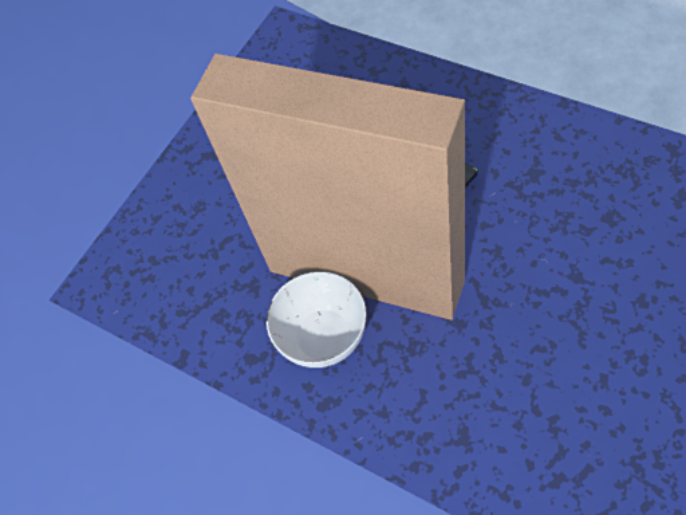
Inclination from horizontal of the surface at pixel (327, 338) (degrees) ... 0 deg
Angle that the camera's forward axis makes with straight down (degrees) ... 30 deg
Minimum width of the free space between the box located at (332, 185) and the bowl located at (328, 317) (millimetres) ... 5 millimetres
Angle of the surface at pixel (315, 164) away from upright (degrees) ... 0 deg
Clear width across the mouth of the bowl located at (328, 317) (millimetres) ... 78 millimetres
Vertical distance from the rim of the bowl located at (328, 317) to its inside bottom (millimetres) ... 36 millimetres
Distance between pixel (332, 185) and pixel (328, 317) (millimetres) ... 168 millimetres
